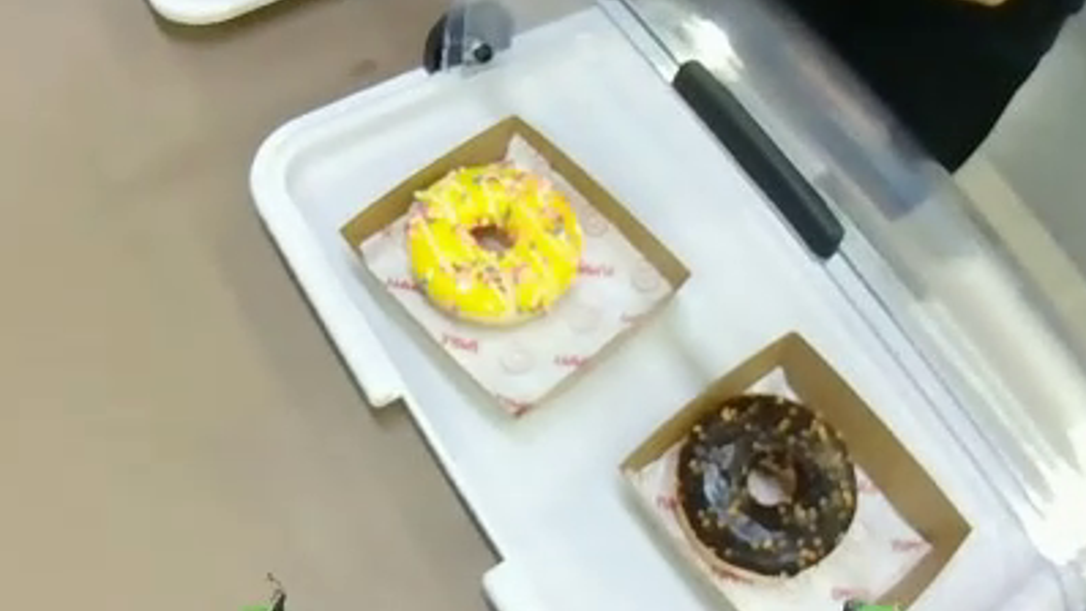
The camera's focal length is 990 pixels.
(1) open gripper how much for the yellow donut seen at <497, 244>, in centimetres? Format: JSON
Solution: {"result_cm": 9.0}
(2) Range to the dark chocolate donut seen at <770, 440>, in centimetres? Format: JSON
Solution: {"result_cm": 47.5}
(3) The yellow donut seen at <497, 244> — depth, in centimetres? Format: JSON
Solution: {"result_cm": 53.5}
